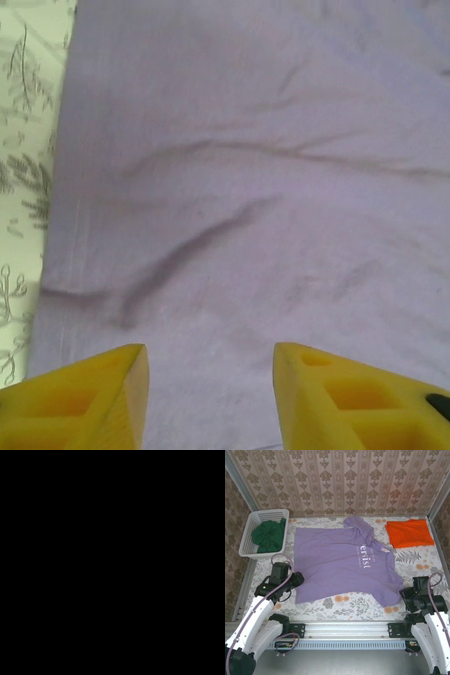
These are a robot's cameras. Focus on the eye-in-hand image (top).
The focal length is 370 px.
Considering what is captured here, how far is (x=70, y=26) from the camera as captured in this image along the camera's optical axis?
0.220 meters

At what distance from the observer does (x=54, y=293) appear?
7.74 inches

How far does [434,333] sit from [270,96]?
24.9 cm

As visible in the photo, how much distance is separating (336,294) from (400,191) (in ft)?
0.395

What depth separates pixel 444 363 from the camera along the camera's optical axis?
1.074ft

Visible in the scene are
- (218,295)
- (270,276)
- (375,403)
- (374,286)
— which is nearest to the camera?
(375,403)

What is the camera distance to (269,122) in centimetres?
28.0

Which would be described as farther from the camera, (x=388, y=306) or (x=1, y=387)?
(x=388, y=306)

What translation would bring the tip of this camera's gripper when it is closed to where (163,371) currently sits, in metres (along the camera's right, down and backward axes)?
(-0.033, 0.053, -0.123)

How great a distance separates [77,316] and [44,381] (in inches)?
5.52

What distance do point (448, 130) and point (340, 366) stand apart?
388 millimetres

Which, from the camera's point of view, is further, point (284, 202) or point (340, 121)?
point (340, 121)

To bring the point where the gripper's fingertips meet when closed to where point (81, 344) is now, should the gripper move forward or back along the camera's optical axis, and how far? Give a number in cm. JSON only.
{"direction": "forward", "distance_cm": 10.5}

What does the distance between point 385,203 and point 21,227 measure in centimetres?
28.3

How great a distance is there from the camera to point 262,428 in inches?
9.44

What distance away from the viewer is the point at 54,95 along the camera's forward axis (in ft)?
0.692

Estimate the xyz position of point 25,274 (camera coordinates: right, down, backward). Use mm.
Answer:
(-108, 27, -192)

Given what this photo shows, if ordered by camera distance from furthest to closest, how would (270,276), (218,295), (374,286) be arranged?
1. (374,286)
2. (270,276)
3. (218,295)

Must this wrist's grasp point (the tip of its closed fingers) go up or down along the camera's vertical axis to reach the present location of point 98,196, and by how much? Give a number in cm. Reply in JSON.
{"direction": "up", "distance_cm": 5.2}

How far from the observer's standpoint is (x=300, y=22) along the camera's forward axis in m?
0.309

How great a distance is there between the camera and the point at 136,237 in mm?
222

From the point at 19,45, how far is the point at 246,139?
0.156 meters

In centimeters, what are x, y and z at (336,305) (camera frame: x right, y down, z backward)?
(8.4, 6.1, -28.3)

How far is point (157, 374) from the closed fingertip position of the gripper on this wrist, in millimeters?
137

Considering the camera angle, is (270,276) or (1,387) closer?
(1,387)

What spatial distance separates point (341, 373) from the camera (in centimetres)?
7.3

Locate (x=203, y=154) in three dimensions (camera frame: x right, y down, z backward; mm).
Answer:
(-15, -49, -251)
